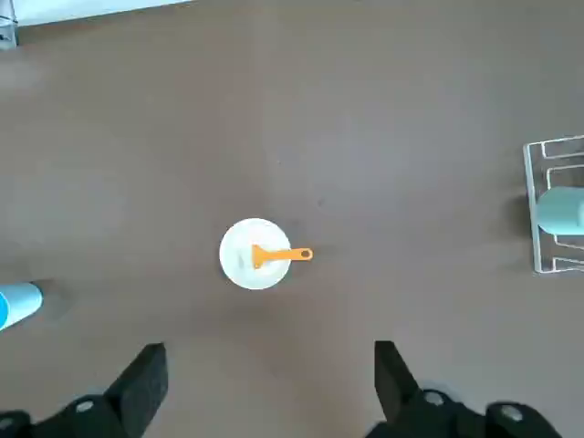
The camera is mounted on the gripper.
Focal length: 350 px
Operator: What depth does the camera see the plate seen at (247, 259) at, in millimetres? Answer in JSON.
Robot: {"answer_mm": 626}
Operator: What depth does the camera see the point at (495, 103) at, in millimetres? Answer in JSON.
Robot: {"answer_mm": 614}
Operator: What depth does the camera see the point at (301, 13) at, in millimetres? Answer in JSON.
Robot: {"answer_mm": 612}
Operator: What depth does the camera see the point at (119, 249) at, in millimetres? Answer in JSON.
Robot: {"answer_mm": 638}
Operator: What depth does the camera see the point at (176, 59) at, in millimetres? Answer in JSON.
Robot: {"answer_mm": 619}
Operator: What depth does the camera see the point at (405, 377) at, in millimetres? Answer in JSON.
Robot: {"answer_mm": 109}
